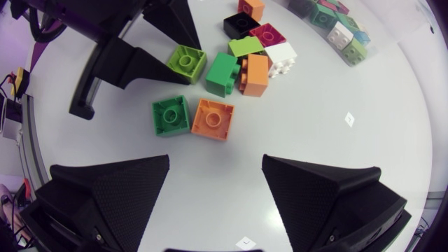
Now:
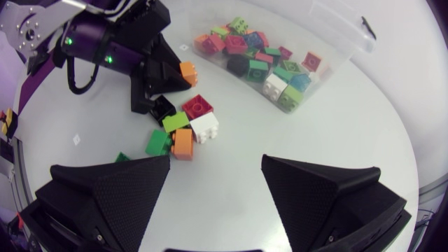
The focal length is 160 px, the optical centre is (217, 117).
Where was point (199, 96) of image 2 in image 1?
[268, 24]
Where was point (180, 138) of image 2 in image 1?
[254, 65]
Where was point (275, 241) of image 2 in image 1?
hidden
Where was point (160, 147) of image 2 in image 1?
[227, 74]
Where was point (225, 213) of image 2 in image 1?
hidden
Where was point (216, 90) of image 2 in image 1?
[281, 26]
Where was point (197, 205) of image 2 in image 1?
[262, 154]
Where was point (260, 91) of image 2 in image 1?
[324, 37]
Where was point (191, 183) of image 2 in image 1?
[257, 125]
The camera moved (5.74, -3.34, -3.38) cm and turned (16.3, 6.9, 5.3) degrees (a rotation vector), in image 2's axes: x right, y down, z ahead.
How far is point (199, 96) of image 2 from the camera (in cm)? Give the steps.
Match in image 1: (268, 24)
Lens distortion: too large to triangulate
Depth ≈ 22.5 cm
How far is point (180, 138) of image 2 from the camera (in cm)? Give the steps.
Match in image 1: (254, 65)
Lens distortion: small
With the camera's turn undone = (254, 65) rotated by (-16.3, -6.9, -5.3) degrees = (230, 111)
Shift in x = 230 - 180 = 50 px
Pixels from centre = 230 - 217 = 13 px
Depth = (focal length * move right - pixels from centre * move ahead) / shift = (160 * 5.74 - 13 * (-3.38)) / 50 = (918.4 - (-43.94)) / 50 = 962.34 / 50 = 19.2 cm
